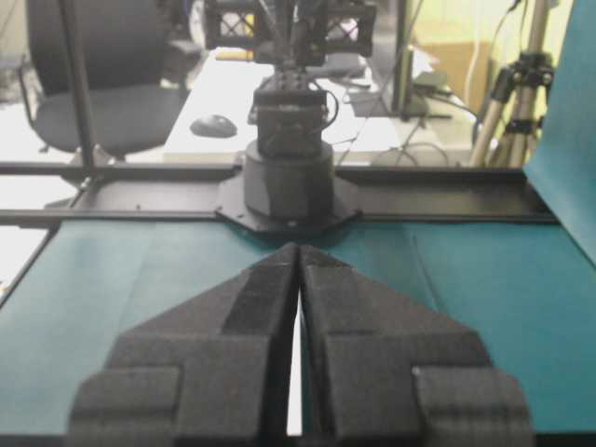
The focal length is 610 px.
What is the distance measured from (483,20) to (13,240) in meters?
2.443

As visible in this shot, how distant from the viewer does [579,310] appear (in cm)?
53.1

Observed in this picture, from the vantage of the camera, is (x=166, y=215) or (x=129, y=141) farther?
(x=129, y=141)

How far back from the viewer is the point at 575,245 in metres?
0.630

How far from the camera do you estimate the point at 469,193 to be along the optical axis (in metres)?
0.744

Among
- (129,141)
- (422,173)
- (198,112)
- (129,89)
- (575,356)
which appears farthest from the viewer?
(129,89)

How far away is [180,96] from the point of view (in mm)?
1959

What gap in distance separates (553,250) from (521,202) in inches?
4.57

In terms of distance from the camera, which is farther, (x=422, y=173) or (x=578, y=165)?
(x=422, y=173)

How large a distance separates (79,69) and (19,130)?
2107 millimetres

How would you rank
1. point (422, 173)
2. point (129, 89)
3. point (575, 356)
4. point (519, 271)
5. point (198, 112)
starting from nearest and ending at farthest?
point (575, 356), point (519, 271), point (422, 173), point (198, 112), point (129, 89)

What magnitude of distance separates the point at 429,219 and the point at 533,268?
0.407ft

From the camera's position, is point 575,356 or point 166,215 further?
point 166,215

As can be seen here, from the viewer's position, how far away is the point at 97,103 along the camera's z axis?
185.9cm

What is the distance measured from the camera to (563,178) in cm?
64.8

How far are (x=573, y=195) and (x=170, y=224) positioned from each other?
0.428m

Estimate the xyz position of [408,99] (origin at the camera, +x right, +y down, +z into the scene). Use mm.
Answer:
(251, -293, 1332)

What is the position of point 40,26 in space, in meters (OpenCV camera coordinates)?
(-0.749, -0.608, 1.785)

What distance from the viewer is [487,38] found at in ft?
8.697

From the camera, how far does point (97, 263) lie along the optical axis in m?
0.609

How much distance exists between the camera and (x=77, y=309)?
0.544m

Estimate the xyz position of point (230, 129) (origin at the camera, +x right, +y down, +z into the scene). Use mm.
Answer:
(-112, -181, 1069)

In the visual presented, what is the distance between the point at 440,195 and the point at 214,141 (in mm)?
454
